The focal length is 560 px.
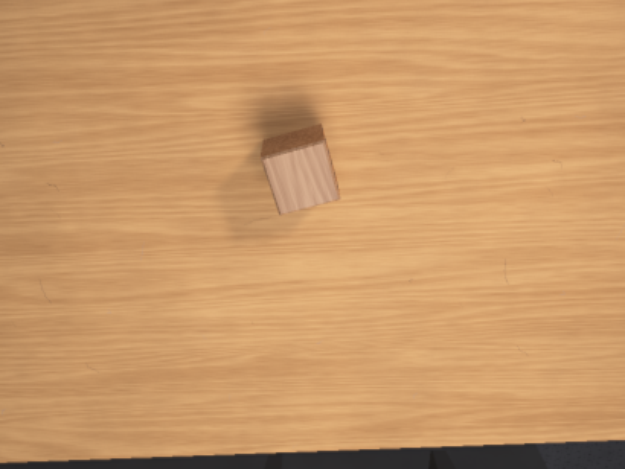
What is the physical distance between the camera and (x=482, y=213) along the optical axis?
339 millimetres

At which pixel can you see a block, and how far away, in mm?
(299, 169), 287 mm

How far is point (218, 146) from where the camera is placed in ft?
1.035

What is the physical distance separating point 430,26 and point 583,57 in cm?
8.4

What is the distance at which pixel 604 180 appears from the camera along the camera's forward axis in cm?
33.2

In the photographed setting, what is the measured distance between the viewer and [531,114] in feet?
1.026

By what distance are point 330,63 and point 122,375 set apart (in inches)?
9.95

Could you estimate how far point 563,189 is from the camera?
0.333 metres

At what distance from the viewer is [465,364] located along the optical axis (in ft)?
1.277

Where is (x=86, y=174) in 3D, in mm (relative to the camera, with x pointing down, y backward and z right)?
(-35, -320, -132)

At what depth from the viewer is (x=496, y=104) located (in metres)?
0.310

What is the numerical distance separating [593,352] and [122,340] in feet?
1.048

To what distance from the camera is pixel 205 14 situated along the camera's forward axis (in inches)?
11.18

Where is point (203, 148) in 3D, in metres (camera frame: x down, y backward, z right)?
(-0.049, -0.315, -0.062)
